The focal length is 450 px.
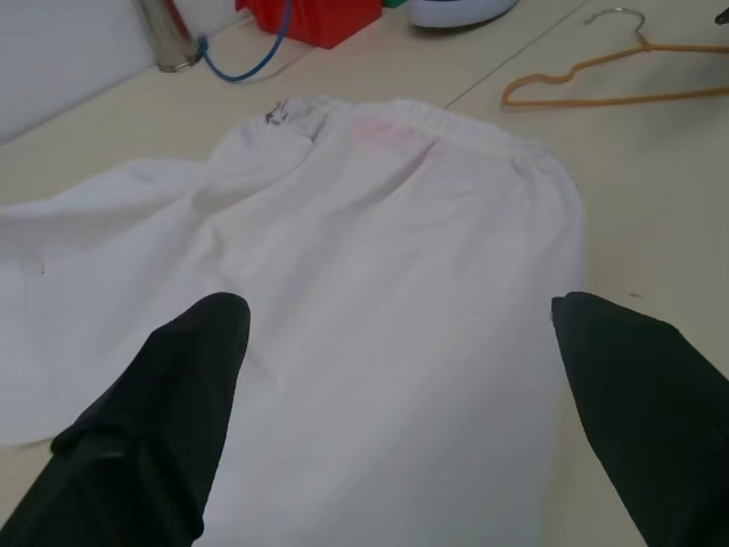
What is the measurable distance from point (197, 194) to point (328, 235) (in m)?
0.12

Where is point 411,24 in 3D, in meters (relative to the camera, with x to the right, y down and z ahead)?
(0.057, -0.292, 0.515)

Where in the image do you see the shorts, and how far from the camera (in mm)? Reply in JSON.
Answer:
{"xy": [387, 262], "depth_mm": 284}

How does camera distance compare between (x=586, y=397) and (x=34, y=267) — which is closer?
(x=586, y=397)

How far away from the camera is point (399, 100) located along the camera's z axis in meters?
0.36

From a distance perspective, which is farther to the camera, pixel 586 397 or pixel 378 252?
pixel 378 252

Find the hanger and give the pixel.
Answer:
(574, 91)

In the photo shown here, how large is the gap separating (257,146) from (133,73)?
0.28 meters

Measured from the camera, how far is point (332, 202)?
314 millimetres

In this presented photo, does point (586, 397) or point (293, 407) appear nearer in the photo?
point (586, 397)

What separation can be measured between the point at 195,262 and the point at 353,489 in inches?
6.68

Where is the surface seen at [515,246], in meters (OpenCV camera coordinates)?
(0.094, -0.018, 0.275)

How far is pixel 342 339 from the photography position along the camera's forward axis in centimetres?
25.7

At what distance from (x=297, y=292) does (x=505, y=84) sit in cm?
26.9

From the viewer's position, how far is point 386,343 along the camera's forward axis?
0.822 ft

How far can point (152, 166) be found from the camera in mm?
397

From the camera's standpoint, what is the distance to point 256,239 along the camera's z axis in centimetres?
29.8

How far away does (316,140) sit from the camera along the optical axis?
376mm

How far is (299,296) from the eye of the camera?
0.28 metres
